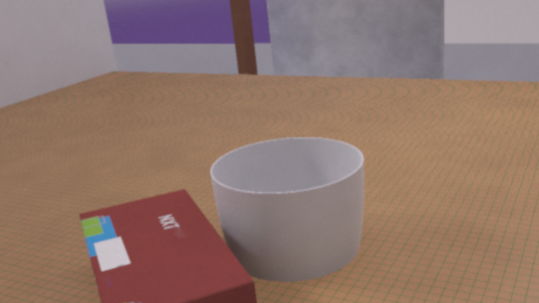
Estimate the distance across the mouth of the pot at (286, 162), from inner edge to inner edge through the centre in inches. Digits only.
4
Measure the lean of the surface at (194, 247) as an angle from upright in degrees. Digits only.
90
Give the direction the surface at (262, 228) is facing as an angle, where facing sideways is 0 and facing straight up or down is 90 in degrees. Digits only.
3
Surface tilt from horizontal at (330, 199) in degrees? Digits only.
89
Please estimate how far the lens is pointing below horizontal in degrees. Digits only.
19
